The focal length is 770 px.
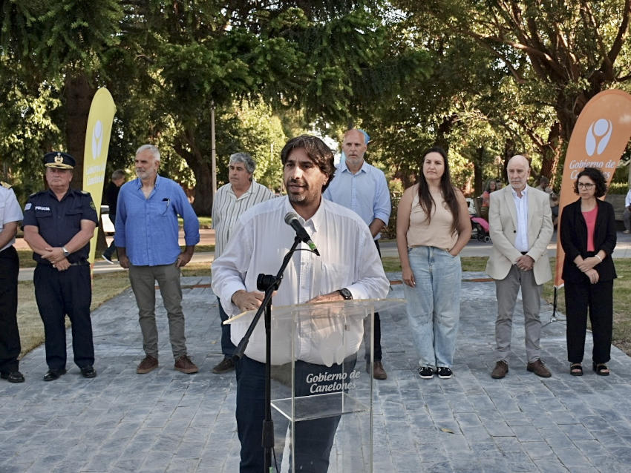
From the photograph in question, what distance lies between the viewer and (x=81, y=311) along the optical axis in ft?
23.8

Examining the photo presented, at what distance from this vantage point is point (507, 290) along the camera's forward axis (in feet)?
23.8

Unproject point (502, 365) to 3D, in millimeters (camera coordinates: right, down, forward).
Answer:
(1740, 1201, 7148)

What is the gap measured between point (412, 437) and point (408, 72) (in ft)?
37.9

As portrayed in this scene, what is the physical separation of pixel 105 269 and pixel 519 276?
11027mm

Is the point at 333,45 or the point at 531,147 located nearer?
the point at 333,45

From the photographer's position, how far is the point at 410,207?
7.17 metres

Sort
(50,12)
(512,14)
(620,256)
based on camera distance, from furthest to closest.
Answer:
(512,14) → (620,256) → (50,12)

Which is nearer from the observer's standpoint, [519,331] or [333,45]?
[519,331]

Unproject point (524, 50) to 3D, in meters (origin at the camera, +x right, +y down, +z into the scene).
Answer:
(6.92, -6.16, 25.41)

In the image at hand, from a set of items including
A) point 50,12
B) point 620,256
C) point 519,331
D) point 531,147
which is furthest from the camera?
point 531,147

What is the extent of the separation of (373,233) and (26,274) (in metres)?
10.8

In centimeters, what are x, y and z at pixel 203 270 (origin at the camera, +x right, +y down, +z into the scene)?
(-233, 70, 1600)

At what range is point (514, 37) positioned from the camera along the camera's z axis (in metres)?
25.0

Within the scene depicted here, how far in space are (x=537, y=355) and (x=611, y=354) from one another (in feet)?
4.01

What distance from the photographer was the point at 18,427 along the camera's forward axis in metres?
5.76

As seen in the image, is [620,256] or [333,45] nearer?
[333,45]

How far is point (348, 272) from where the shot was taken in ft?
11.2

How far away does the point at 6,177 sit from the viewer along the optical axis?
36250mm

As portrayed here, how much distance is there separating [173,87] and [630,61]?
1731 cm

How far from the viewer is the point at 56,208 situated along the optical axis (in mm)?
7191

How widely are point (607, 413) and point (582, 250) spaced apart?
1.79 meters

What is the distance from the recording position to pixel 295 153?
3211 mm
